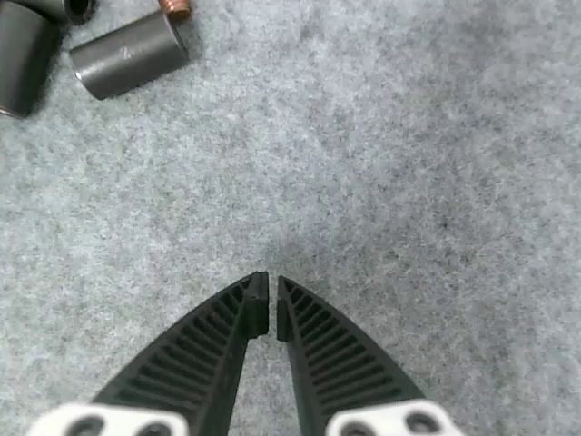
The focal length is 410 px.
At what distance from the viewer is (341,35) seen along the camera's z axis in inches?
5.67

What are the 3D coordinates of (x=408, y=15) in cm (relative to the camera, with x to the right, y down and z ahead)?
(3.9, -7.1, 14.4)

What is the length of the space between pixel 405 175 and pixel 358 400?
8.0cm

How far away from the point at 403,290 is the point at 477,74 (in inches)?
3.08

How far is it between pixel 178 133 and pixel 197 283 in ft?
0.172

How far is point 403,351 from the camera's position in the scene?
13.4 centimetres

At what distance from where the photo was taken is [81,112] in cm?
14.4

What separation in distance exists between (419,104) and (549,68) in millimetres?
46

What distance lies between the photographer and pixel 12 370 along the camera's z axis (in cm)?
13.7

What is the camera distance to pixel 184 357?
0.092 metres

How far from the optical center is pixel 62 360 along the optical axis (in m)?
0.137

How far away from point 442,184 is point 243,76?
78 millimetres

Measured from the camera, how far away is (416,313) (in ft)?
0.443

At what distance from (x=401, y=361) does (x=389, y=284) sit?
0.025m

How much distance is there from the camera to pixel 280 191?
140 mm

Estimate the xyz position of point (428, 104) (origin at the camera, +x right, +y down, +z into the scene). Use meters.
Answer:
(0.045, -0.039, 0.141)

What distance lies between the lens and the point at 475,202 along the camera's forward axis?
0.138 meters

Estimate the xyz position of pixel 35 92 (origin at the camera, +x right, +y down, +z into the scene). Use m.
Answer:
(-0.092, -0.044, 0.143)
